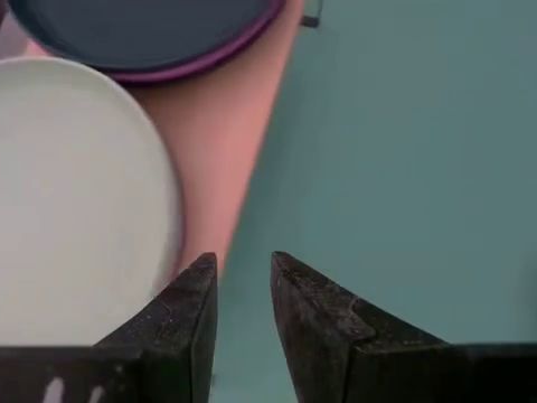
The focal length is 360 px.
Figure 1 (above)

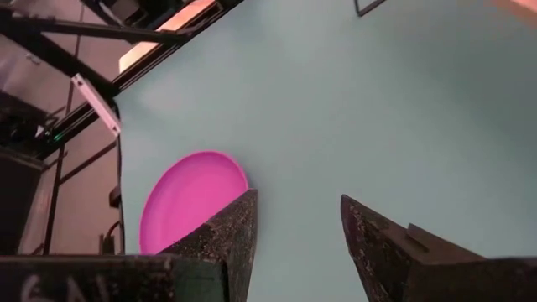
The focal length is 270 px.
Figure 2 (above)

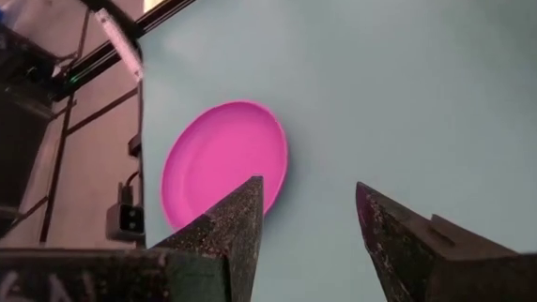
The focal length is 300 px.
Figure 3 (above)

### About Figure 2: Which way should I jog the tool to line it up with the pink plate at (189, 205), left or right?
left

